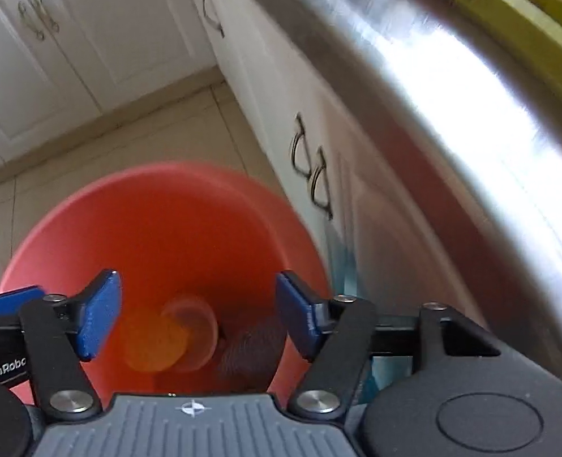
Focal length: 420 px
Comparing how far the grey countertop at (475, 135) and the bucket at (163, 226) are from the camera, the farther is the bucket.
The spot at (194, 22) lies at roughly 100.0 cm from the camera.
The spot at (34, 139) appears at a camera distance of 111.1 cm.
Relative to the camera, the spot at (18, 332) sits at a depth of 7.8 cm.
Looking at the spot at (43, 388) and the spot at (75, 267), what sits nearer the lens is the spot at (43, 388).
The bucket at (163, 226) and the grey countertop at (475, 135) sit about 24.0 cm from each other.
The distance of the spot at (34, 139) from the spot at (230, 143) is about 63.9 cm.
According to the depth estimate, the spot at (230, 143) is 106.4 cm from the camera.
